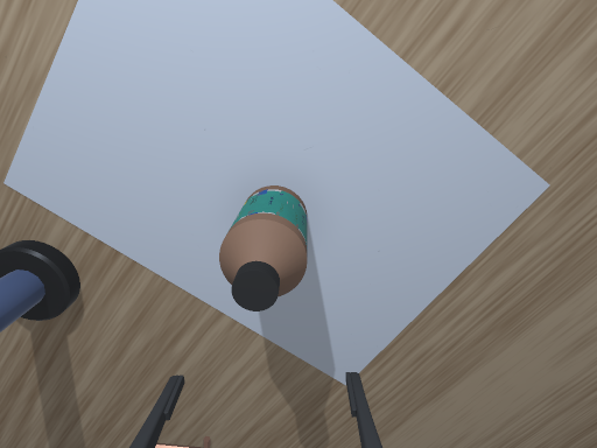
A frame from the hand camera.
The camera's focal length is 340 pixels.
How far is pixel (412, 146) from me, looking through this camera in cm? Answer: 32.0
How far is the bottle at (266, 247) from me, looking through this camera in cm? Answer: 23.3
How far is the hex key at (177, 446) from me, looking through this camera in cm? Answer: 46.7
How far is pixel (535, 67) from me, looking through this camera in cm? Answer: 29.5
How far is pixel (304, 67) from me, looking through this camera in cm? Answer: 29.8
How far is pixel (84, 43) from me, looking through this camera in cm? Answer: 29.6
